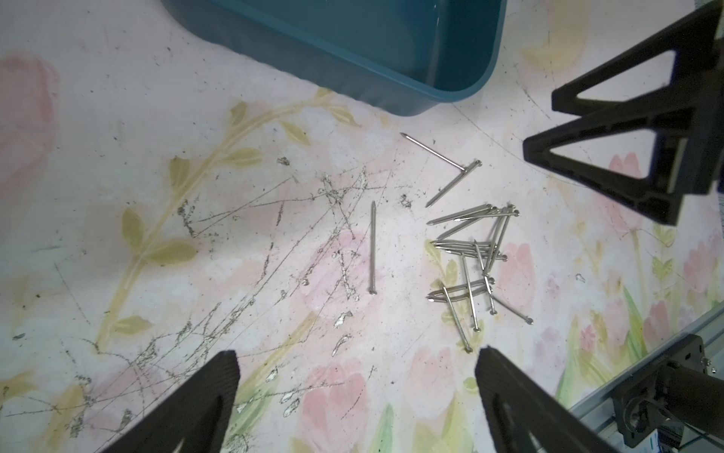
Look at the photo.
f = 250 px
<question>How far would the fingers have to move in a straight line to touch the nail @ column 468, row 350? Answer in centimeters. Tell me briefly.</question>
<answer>Around 20.1 centimeters to the nail @ column 468, row 350.</answer>
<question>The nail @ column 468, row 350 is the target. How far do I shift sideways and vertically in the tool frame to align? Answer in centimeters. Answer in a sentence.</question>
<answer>You'd move 11.0 centimeters right and 13.1 centimeters down.</answer>
